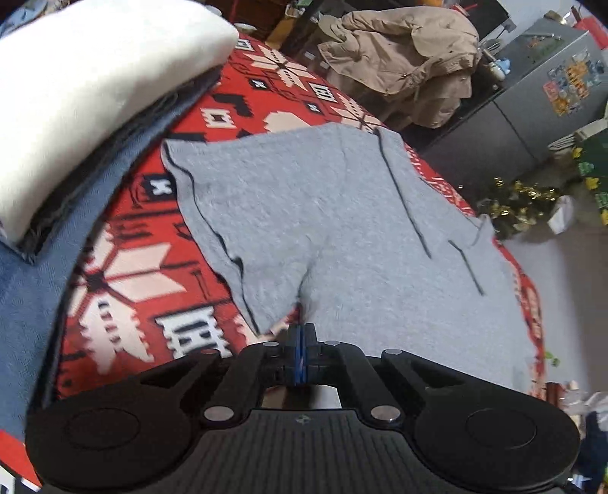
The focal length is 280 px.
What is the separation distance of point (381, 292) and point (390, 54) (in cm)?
86.1

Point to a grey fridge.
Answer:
(532, 95)

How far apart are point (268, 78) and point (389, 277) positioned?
0.846 ft

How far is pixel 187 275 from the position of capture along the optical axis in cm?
15.7

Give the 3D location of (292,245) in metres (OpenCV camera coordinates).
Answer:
(-0.007, -0.014, 0.197)

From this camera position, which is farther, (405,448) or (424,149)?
(424,149)

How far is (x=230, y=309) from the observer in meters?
0.16

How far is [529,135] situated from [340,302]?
164.3 cm

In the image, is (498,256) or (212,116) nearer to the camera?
(212,116)

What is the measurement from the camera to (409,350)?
22.4cm

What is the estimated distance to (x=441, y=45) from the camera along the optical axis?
1.915ft

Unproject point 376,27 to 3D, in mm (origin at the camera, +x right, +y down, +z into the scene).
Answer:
(254, -833, 703)

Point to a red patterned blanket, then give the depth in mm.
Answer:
[125, 274], 137 mm

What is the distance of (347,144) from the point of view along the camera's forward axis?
0.28 meters

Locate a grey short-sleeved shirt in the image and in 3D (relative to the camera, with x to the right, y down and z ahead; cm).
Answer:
(323, 212), at (1.6, -4.3, 22.8)

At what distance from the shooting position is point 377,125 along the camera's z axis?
0.36 m

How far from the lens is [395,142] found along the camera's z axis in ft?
1.08

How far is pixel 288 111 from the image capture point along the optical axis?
26.6 centimetres

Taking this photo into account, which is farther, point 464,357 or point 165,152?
point 464,357

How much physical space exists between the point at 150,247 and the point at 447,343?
27.8 centimetres
